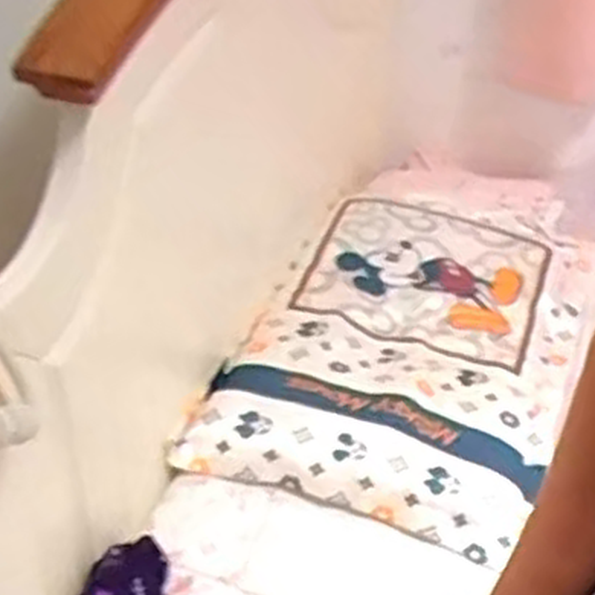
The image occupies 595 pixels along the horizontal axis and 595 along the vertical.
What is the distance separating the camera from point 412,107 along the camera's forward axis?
1850 millimetres

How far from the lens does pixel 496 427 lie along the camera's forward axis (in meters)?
1.24

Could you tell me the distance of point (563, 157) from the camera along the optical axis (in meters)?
1.72

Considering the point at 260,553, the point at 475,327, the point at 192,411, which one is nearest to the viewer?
the point at 260,553

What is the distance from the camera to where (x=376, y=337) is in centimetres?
135.9

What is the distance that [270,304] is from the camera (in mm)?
1421

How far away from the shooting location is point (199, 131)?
120.2 centimetres

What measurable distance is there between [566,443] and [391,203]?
1.12 metres

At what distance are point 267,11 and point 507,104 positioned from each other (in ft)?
1.82

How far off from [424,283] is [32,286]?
28.91 inches

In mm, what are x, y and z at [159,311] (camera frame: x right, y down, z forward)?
(-174, 19, 1241)

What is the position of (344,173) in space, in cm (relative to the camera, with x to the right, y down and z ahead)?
(8.2, -21.8, 170.7)

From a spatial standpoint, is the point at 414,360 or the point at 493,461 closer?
the point at 493,461

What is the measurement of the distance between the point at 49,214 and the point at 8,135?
0.660 feet

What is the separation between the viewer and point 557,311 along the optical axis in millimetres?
1467

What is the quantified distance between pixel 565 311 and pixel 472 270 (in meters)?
0.16

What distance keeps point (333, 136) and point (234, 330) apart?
390 millimetres

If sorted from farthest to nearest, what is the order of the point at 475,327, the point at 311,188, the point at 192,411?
the point at 311,188
the point at 475,327
the point at 192,411

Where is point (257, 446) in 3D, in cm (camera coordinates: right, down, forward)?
(-4.9, 18.1, 117.9)

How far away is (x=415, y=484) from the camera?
114.8 centimetres

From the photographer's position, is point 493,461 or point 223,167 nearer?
point 493,461

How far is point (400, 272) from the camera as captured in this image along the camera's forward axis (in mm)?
1486

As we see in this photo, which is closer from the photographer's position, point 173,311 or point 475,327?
point 173,311
